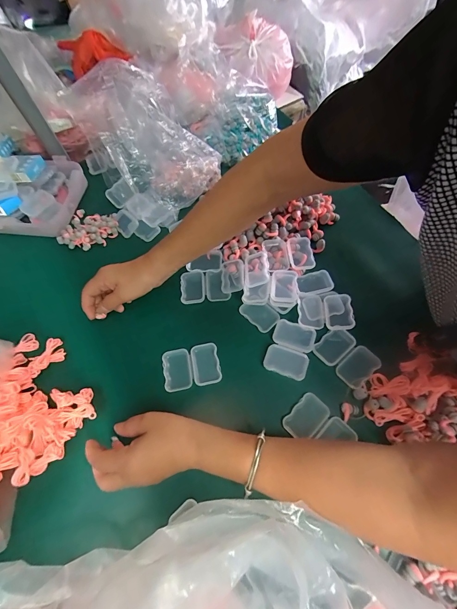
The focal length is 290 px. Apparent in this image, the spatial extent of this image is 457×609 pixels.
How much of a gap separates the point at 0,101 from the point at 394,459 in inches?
32.67

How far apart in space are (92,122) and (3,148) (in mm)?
232

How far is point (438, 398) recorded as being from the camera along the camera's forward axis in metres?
0.347

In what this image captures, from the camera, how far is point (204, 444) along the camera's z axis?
28.1 cm

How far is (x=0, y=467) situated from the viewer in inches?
12.99

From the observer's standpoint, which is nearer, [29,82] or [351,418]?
[351,418]

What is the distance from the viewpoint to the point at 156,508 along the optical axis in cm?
33.2

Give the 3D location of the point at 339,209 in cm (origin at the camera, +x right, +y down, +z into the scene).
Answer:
(19.3, -16.6, 49.4)

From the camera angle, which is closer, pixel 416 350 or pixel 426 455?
pixel 426 455

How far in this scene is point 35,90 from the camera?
53.7 cm

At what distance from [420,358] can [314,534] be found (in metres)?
0.256

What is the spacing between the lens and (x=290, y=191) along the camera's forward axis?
35.3cm

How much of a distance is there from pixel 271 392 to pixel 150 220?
1.126ft

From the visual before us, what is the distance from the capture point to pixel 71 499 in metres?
0.339

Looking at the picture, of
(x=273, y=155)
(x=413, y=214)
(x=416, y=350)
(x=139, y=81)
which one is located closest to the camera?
(x=273, y=155)

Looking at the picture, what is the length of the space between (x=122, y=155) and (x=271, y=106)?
34.7 cm

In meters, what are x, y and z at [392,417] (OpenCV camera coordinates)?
(0.199, 0.138, 0.348)

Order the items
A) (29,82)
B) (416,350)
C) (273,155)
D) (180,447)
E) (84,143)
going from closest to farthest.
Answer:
(180,447)
(273,155)
(416,350)
(29,82)
(84,143)

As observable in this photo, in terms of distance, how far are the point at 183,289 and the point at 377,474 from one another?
13.19 inches

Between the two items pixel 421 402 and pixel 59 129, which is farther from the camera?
pixel 59 129

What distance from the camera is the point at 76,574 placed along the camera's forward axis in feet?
0.809

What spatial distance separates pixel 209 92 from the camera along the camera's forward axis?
648 mm

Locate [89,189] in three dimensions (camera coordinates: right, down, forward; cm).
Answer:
(-27.7, -22.9, 56.9)
